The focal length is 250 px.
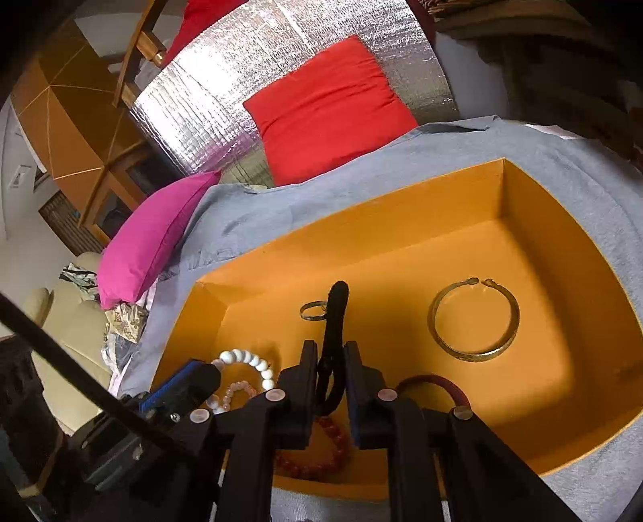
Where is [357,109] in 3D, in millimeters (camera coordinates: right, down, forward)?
(75, -415, 484)

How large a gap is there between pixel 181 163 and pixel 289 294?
855 millimetres

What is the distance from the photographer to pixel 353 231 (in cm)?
21.5

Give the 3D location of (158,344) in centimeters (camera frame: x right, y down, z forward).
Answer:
(-32.5, 11.9, 38.8)

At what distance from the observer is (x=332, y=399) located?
107 mm

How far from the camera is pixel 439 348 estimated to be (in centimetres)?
14.6

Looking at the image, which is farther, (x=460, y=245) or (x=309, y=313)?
(x=309, y=313)

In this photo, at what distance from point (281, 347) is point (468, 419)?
18.7 cm

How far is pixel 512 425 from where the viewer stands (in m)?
0.091

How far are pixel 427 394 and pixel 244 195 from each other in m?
0.534

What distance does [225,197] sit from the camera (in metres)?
0.505

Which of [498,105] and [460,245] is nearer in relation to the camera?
[460,245]

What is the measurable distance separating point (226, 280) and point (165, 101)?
0.820 m

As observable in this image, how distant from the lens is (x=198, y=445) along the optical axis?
2.03 inches

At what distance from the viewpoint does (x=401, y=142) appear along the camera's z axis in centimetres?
41.2

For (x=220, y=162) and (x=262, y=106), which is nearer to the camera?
(x=262, y=106)

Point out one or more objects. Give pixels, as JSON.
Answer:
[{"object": "black loop band", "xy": [336, 317]}, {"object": "white bead bracelet", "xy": [249, 357]}, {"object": "dark red cord bracelet", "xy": [438, 383]}, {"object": "gold bangle", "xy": [474, 317]}, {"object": "silver ring", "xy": [314, 311]}, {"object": "red bead bracelet", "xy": [322, 450]}]

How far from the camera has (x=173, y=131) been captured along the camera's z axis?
648mm
